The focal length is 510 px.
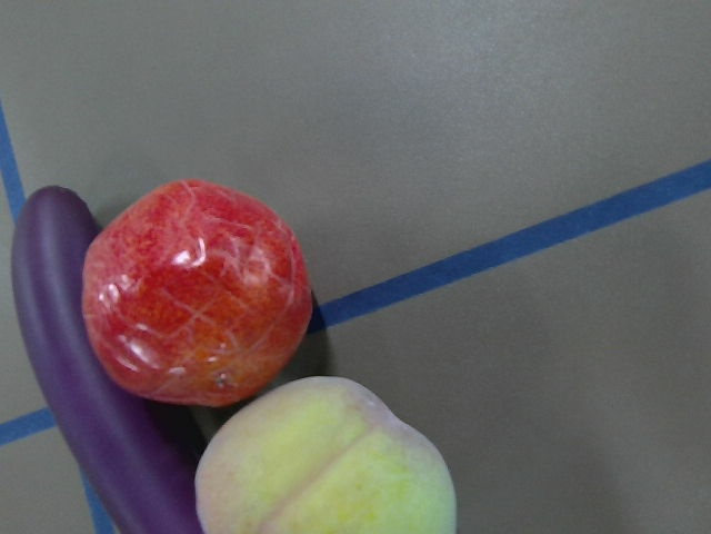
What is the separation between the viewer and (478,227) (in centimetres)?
20.1

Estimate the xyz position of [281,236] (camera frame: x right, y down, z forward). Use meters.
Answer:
(-0.025, -0.010, 0.172)

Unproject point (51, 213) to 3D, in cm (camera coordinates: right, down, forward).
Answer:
(-12.9, -2.2, 21.7)

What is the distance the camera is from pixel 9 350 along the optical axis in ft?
0.822

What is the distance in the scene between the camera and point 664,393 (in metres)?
0.182

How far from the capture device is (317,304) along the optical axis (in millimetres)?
214

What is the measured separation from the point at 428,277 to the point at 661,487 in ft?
0.362

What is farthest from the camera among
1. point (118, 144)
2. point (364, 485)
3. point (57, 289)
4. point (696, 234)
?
point (118, 144)

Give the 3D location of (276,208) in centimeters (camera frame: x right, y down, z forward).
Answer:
(-3.4, -2.4, 22.2)

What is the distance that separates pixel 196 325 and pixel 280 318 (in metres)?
0.026

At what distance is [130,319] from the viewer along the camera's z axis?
0.497ft

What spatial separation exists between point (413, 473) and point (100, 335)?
103 millimetres

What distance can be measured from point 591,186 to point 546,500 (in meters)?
0.117

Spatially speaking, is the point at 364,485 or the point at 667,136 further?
the point at 667,136

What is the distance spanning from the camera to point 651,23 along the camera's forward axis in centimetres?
19.2

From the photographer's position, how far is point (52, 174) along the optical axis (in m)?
0.252

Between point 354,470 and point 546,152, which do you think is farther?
point 546,152

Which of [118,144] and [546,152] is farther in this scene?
[118,144]

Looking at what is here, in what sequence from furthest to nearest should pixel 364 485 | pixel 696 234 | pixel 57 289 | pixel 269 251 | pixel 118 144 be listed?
pixel 118 144 → pixel 57 289 → pixel 696 234 → pixel 269 251 → pixel 364 485

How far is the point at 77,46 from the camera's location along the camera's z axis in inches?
10.00

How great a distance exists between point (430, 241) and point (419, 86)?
0.212ft

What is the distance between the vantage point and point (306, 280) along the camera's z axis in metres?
0.177

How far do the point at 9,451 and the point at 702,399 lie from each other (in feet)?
0.986
